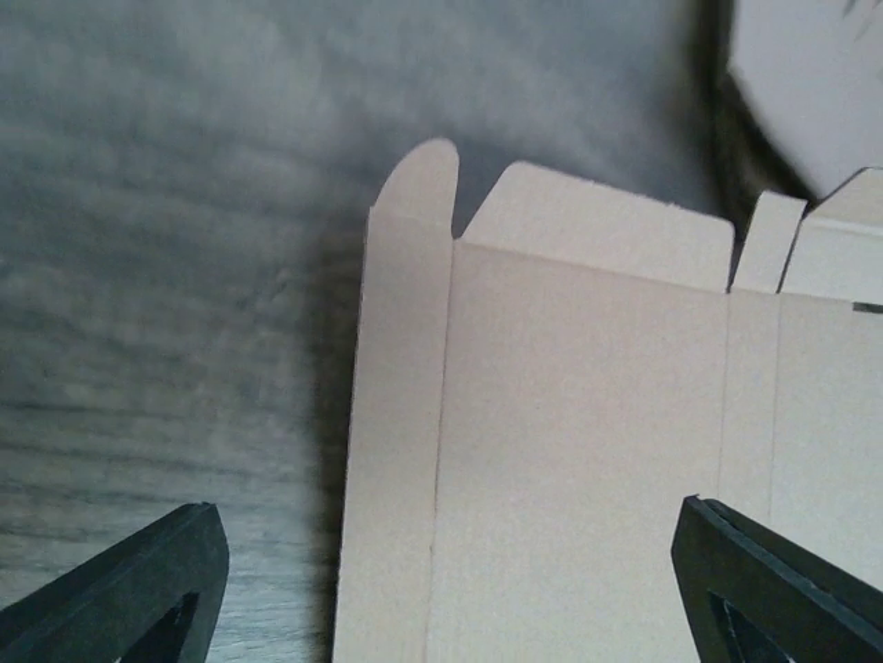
[INFO] the paper box near x=569, y=372 approach-axis distance ahead of gripper: 0.104 m
[INFO] the paper box near x=569, y=372 sideways distance from gripper: 0.044 m right
